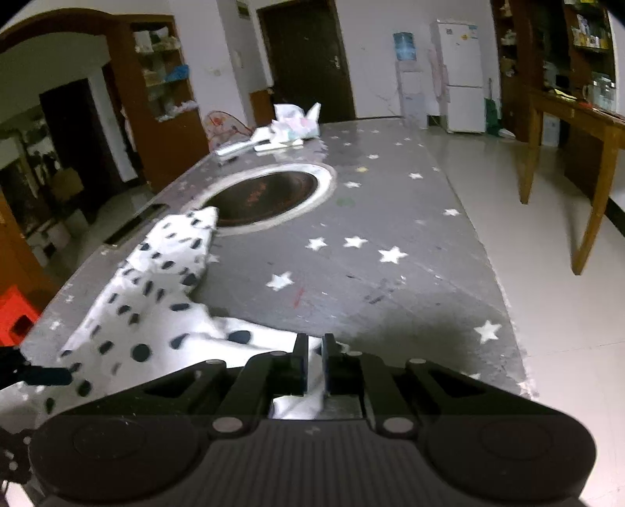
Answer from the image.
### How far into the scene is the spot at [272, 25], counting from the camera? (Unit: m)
2.937 m

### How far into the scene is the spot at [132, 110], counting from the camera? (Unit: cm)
223.7 cm

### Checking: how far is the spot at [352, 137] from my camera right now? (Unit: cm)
74.3 cm

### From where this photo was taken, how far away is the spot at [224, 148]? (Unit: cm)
90.9 cm

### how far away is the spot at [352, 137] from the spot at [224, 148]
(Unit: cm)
44.9 cm

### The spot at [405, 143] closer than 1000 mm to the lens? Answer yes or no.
Yes

